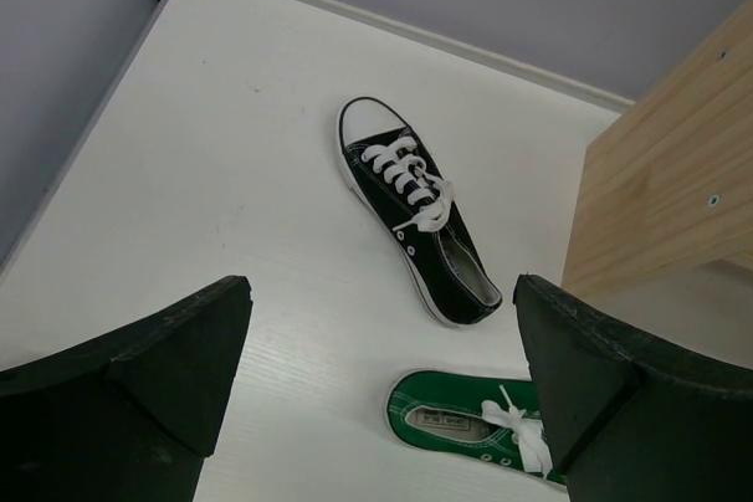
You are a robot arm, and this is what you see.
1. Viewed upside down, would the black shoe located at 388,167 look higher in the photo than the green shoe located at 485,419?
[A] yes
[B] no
B
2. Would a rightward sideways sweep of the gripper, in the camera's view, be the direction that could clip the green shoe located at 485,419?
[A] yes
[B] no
A
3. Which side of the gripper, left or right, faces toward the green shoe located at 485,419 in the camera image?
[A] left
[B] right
B
